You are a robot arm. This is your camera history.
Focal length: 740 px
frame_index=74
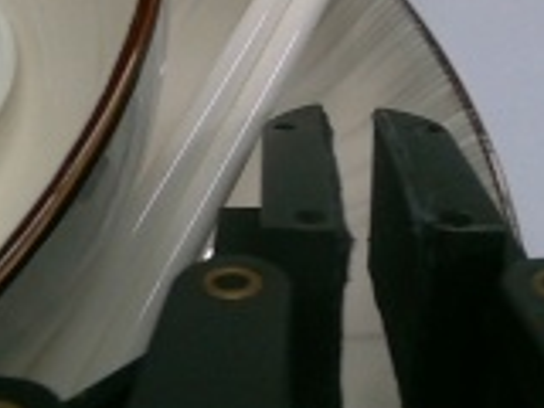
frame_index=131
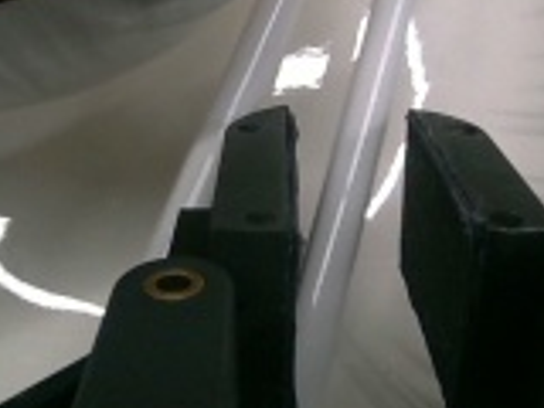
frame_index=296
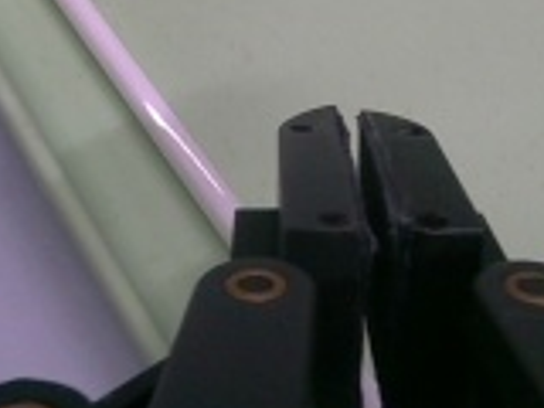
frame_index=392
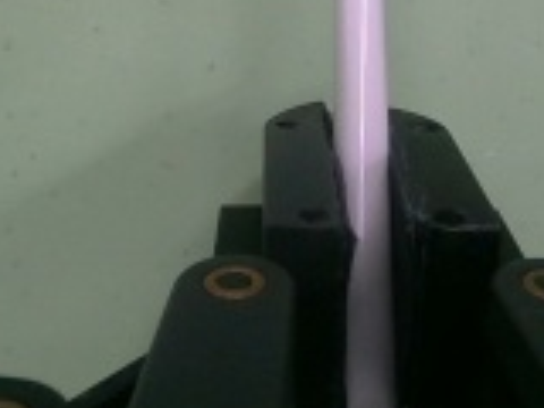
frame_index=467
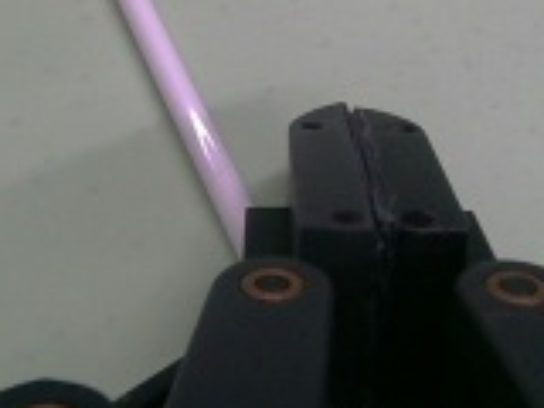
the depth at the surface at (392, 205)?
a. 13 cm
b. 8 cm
b.
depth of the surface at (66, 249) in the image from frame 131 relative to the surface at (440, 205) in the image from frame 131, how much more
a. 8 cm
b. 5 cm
b.
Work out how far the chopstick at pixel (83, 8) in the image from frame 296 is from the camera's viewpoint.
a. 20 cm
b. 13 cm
b.
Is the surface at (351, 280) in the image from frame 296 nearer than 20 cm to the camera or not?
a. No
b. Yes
b.
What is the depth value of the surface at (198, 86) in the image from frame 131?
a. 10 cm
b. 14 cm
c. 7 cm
b.
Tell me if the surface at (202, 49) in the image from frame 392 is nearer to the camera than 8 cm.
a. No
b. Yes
a.
